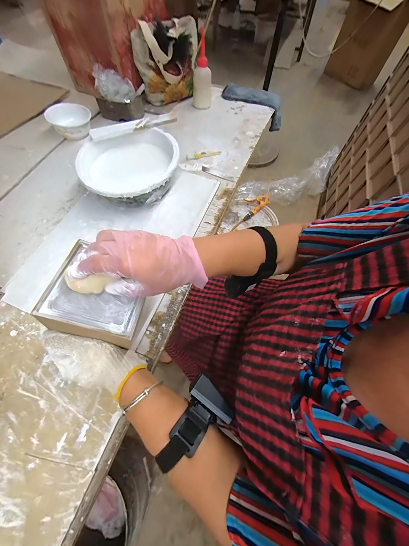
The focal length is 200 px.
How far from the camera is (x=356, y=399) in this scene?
158mm

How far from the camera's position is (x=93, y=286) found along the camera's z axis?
0.24 meters

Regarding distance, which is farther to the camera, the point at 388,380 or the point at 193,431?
the point at 193,431

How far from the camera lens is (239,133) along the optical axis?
62.5cm

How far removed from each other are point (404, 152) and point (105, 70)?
1.03m

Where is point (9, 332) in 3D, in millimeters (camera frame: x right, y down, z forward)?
(-349, 106, 363)

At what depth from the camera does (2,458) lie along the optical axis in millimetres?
291

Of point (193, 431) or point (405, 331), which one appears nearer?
point (405, 331)

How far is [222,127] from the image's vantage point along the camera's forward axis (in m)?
0.65

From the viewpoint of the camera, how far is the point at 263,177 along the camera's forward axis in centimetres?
159.5

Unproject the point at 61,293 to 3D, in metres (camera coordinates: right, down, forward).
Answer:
(-0.175, 0.026, 0.248)

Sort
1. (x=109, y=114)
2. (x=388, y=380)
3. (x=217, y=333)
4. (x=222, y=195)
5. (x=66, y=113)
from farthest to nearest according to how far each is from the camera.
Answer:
(x=109, y=114)
(x=66, y=113)
(x=222, y=195)
(x=217, y=333)
(x=388, y=380)

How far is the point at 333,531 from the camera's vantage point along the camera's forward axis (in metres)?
0.12

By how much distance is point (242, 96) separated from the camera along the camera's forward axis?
2.362ft

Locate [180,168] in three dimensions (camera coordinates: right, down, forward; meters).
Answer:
(-0.065, -0.283, 0.552)

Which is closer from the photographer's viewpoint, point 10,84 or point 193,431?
point 193,431

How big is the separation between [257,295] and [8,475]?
0.48m

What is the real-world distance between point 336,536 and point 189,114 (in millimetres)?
893

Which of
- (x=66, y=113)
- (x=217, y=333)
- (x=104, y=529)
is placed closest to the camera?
(x=217, y=333)

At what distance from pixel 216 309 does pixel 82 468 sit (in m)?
0.33

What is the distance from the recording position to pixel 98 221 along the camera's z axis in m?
0.46

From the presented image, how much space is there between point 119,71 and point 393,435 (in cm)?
91.2

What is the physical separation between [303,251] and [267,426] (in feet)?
0.73
